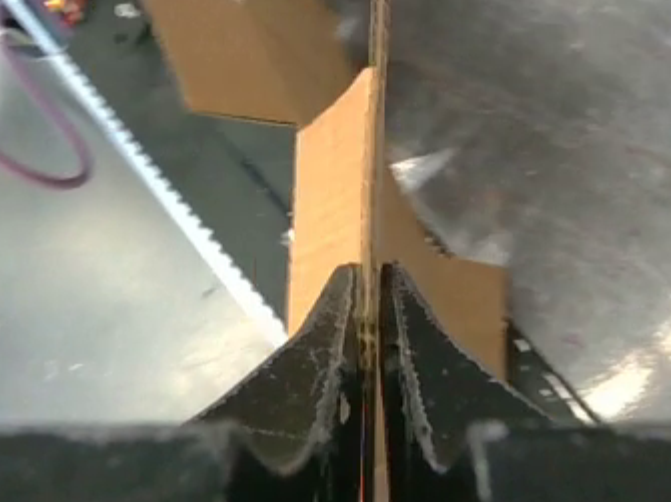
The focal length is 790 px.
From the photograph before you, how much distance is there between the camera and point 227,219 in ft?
1.613

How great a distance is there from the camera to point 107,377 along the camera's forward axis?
22.91 inches

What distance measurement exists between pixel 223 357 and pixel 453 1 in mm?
270

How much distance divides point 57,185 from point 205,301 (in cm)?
14.7

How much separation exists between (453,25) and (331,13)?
72 mm

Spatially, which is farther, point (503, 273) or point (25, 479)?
point (503, 273)

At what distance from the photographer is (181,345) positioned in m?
0.537

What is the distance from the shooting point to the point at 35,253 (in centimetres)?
59.5

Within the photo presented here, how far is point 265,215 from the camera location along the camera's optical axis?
47.5cm

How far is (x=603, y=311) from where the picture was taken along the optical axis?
1.255 feet

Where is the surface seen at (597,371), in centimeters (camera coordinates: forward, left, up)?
(39.1, -13.2, -6.0)

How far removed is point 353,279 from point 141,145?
409 mm

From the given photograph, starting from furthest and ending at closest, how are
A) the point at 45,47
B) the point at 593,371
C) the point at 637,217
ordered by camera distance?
the point at 45,47 → the point at 593,371 → the point at 637,217

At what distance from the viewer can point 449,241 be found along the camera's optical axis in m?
0.418

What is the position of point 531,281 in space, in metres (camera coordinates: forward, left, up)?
(0.399, -0.101, -0.015)

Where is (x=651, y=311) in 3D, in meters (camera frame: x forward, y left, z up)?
(0.370, -0.152, -0.029)

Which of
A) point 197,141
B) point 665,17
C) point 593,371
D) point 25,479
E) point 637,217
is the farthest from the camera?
point 197,141

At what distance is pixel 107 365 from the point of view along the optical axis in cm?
57.9

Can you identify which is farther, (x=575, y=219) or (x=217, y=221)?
(x=217, y=221)

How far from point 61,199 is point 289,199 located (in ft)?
0.646

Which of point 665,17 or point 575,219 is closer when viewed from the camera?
point 665,17

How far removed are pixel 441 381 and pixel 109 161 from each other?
47.9 cm

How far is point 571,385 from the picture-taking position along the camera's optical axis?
0.400m
